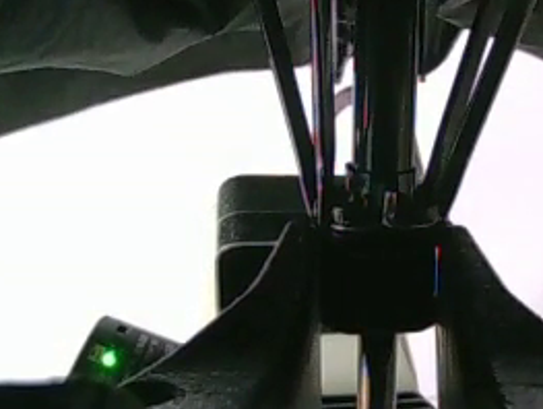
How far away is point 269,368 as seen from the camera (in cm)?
8.6

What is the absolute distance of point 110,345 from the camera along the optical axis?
0.28 metres

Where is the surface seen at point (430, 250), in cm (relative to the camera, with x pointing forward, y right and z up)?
(12.8, 2.5, -0.7)

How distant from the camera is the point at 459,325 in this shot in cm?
9.7

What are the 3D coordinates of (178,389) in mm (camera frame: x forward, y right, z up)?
(80, -9, -17)

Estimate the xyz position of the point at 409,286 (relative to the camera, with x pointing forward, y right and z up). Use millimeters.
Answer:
(129, 22, -13)

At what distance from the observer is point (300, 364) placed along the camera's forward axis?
0.10 metres

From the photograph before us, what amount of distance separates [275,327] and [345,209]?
0.04m

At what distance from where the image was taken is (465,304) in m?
0.10

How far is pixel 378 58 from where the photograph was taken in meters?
0.12

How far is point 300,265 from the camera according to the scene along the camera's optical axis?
12.0cm

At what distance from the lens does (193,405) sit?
7.4 centimetres

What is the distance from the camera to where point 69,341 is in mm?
746
